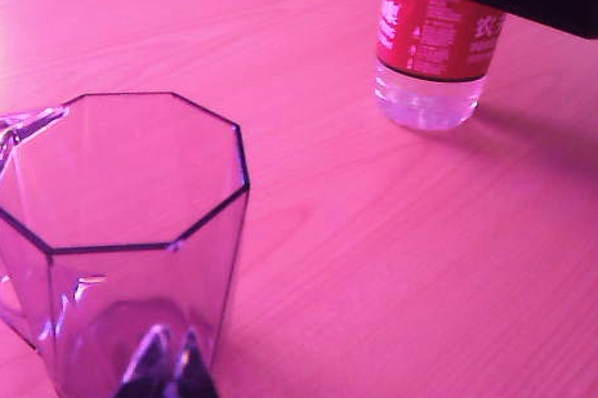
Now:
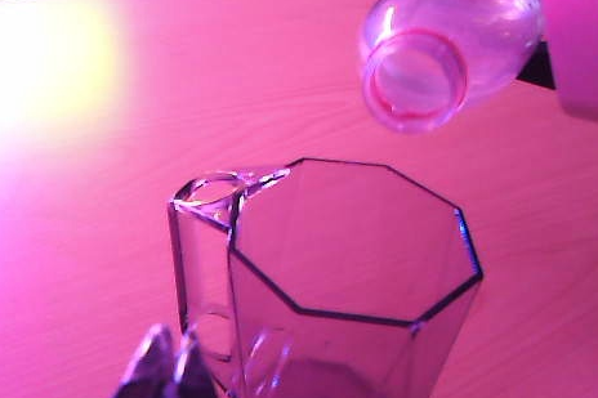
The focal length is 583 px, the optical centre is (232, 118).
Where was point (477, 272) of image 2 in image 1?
[243, 185]
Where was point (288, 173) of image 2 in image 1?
[67, 111]
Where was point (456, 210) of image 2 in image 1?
[234, 127]
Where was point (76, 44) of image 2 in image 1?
out of view
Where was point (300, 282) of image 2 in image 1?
[108, 224]
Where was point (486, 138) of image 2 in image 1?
[317, 64]
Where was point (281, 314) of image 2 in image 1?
[37, 258]
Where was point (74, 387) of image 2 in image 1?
out of view
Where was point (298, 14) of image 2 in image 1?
out of view
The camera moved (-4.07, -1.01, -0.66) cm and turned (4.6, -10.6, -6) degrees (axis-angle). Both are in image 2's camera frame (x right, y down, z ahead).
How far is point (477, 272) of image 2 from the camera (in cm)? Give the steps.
Same point in image 1: (243, 185)
Lens distortion: small
Without the rotation = (243, 185) rotated by (-4.6, 10.6, 6) degrees = (343, 241)
Disparity in x = 343 - 477 = -134 px
Pixels from centre = 343 - 232 = 111 px
Depth = (focal length * move right - pixels from centre * move ahead) / disparity = (583 * (-4.07) - 111 * (-0.66)) / (-134) = (-2372.81 - (-73.26)) / (-134) = -2299.55 / (-134) = 17.2 cm
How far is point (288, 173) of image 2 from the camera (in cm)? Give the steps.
Same point in image 1: (67, 111)
Lens distortion: small
Without the rotation = (67, 111) rotated by (-4.6, 10.6, 6) degrees = (178, 146)
Disparity in x = 178 - 288 = -110 px
Pixels from centre = 178 - 232 = -54 px
Depth = (focal length * move right - pixels from centre * move ahead) / disparity = (583 * (-4.07) - (-54) * (-0.66)) / (-110) = (-2372.81 - 35.64) / (-110) = -2408.45 / (-110) = 21.9 cm
